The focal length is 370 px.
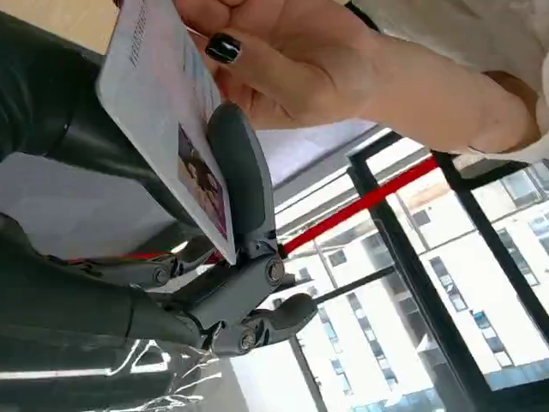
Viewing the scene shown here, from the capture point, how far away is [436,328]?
9.282ft

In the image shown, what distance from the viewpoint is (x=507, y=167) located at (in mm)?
1009

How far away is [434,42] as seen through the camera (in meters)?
0.72

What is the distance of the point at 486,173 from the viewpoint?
3.324ft

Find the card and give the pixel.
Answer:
[167,120]

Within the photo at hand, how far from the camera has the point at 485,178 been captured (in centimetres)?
101.2
